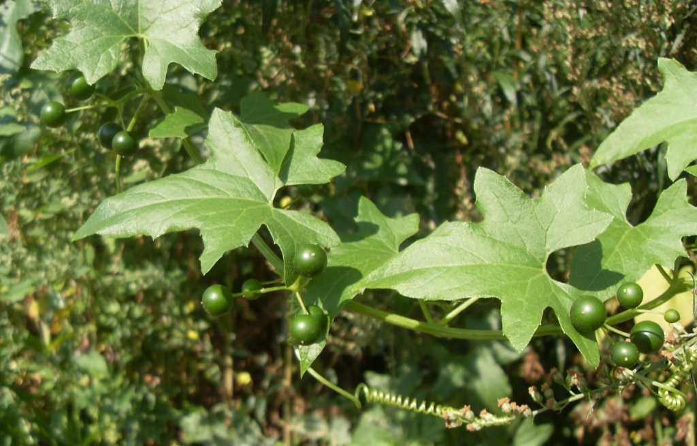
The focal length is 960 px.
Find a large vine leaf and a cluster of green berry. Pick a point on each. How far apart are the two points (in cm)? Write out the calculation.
Large vine leaf: pixel (214, 201), depth ≈ 26.1 cm
Cluster of green berry: pixel (254, 290), depth ≈ 26.6 cm
Difference across the image ≈ 2.7 cm
Depth difference = 26.6 - 26.1 = 0.5 cm
Total distance = sqrt(difference across the image^2 + depth difference^2) = sqrt(2.7^2 + 0.5^2) = 2.7 cm
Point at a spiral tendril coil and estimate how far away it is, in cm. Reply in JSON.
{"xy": [400, 400], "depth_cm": 28.7}
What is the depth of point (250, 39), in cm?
38.5
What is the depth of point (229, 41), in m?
0.386
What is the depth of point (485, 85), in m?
0.393
